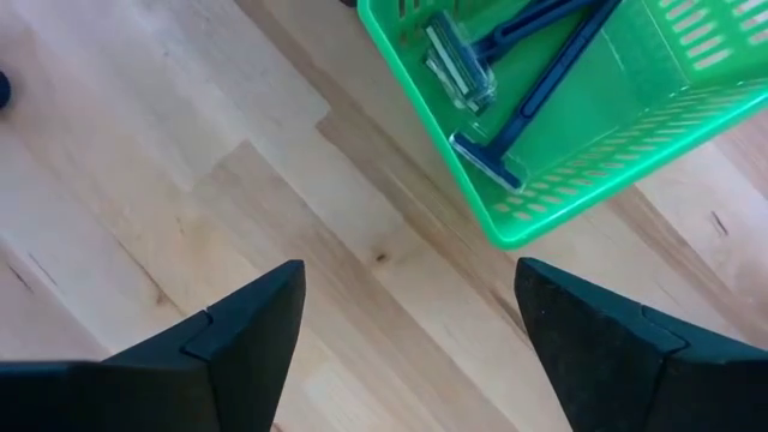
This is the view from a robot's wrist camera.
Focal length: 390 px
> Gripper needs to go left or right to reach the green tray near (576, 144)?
right
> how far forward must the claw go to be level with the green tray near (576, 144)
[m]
0.106
